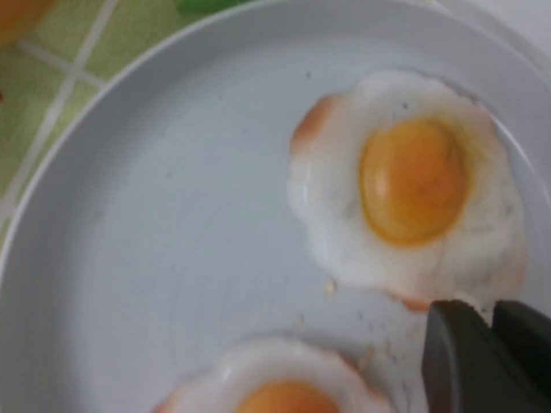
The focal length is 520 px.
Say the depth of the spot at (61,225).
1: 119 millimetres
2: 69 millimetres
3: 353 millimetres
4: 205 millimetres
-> 1
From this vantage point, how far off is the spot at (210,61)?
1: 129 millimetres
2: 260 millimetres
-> 1
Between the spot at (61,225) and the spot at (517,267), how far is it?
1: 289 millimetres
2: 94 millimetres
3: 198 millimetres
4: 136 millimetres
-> 4
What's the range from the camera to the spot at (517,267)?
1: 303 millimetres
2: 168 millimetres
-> 2
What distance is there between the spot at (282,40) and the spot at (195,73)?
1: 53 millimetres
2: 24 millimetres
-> 2
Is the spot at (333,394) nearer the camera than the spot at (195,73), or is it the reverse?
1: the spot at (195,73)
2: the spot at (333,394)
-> 1
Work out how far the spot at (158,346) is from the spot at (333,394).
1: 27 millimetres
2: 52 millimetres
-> 2
